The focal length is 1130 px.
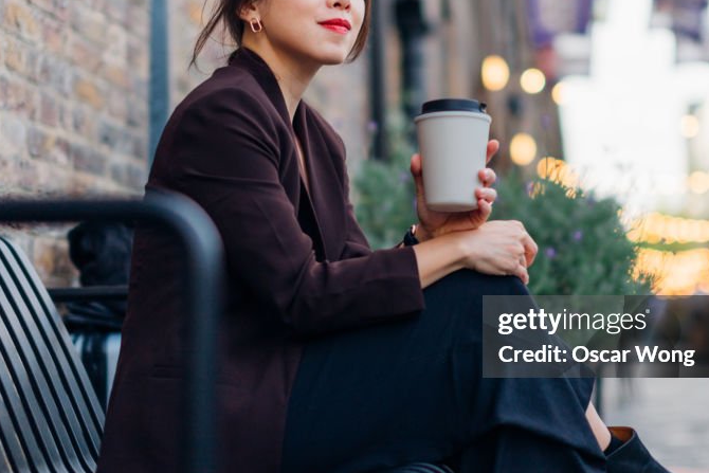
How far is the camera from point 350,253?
7.79 feet

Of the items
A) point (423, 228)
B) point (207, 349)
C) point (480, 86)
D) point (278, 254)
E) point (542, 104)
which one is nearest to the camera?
point (207, 349)

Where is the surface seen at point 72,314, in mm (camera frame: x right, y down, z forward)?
(-869, 241, 3517)

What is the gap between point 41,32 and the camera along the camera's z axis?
11.7 feet

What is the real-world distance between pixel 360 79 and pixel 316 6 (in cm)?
686

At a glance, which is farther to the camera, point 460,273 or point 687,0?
point 687,0

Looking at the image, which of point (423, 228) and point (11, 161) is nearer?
point (423, 228)

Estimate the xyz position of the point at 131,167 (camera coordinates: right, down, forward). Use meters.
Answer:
(-0.87, -0.27, 4.45)

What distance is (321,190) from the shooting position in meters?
2.25

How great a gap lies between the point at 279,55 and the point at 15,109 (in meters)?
1.38

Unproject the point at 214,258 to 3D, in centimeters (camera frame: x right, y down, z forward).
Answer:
(-17, 3, 134)

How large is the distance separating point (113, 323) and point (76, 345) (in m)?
0.16

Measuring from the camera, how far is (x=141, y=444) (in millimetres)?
1863

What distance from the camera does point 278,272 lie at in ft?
6.06

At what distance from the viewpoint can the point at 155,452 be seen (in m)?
1.85

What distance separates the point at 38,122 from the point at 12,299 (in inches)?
52.6

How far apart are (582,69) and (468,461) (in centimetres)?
1452

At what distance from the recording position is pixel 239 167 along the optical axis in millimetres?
1891

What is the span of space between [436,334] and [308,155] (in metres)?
0.51

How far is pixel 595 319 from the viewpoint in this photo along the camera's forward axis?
4052 millimetres

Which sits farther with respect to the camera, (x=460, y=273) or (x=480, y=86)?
(x=480, y=86)

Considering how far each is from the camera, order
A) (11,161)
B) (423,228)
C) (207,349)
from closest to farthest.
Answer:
1. (207,349)
2. (423,228)
3. (11,161)

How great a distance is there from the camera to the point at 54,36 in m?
3.67
